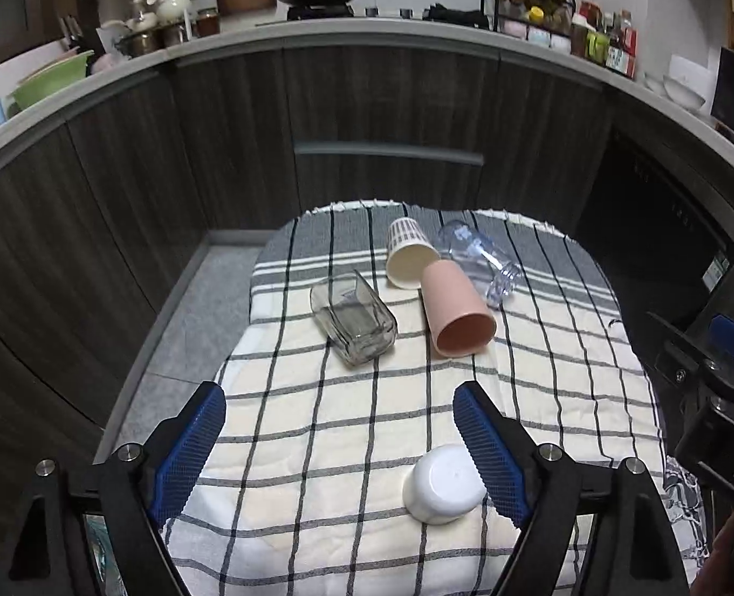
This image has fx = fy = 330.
Prompt: I need the actual distance from the spot at pixel (x=471, y=479) to the cream paper cup at pixel (x=411, y=259), not the on-screen one. Give it in cm. No need to be exact. Write unknown for anything that's not in the picture.
Response: 28 centimetres

Prompt: Give a pixel on a white cup, and its distance along the optical axis in cm. Write unknown for anything that's not in the picture.
Response: (x=442, y=489), 22 centimetres

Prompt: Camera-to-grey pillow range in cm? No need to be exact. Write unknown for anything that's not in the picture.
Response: unknown

Prompt: Next: the spot at pixel (x=303, y=244) or the spot at pixel (x=377, y=118), which is closer to the camera?
Response: the spot at pixel (x=303, y=244)

Prompt: What is the distance between the camera and the spot at pixel (x=366, y=277) in cm? No need to be exact.
Response: 46 centimetres

Prompt: Locate the pink cup and estimate the distance from the camera (cm). Write unknown for anything that's not in the picture.
Response: (x=457, y=316), 33 centimetres

